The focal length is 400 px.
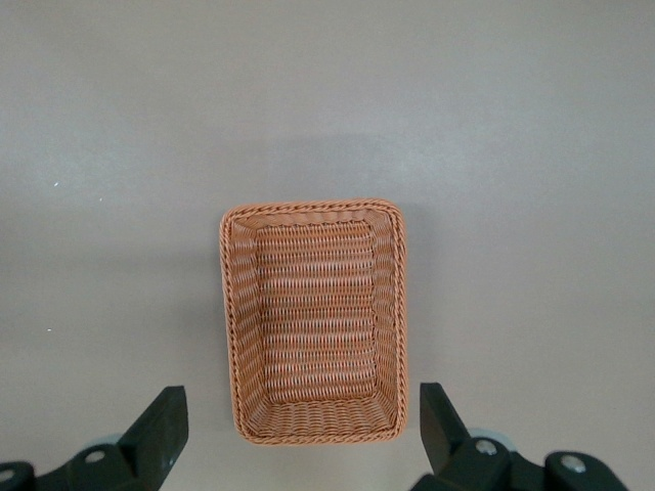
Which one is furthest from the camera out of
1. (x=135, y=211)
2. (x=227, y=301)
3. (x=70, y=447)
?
(x=70, y=447)

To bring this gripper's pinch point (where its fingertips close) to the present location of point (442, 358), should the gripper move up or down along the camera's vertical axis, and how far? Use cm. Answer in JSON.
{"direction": "down", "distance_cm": 10.8}

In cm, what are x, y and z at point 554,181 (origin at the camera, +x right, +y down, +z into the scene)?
(31.8, -9.3, 55.7)

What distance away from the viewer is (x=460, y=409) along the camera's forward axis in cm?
60.3

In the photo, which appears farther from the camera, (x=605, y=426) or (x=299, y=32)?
(x=605, y=426)

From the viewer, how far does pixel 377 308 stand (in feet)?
1.896

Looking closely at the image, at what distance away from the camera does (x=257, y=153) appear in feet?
1.863

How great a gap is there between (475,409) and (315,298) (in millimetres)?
299

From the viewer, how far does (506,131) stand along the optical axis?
1.809ft

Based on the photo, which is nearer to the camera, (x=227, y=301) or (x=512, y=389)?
(x=227, y=301)

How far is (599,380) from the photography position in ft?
1.935

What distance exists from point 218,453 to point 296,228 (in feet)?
1.245

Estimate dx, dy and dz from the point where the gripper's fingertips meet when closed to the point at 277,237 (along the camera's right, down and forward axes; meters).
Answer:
(-0.065, -0.073, 0.415)

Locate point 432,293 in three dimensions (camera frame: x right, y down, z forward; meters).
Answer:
(0.151, 0.068, 0.583)

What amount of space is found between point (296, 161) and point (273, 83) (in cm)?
11.2

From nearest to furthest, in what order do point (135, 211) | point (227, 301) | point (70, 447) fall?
point (227, 301) < point (135, 211) < point (70, 447)

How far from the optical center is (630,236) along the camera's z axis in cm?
56.2

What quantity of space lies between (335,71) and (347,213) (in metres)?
0.200

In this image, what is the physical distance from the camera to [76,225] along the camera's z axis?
590 millimetres

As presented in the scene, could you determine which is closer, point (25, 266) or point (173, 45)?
point (173, 45)

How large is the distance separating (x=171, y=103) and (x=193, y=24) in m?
0.114

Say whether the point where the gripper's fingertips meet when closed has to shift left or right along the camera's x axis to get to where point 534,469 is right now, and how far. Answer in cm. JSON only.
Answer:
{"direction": "right", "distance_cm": 6.4}

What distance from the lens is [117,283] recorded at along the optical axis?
0.599 m

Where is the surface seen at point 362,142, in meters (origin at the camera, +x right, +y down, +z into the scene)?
(0.046, -0.148, 0.561)

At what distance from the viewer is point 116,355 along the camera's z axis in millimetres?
611

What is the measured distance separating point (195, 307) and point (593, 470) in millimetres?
573

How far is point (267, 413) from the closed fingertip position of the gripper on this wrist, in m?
0.480
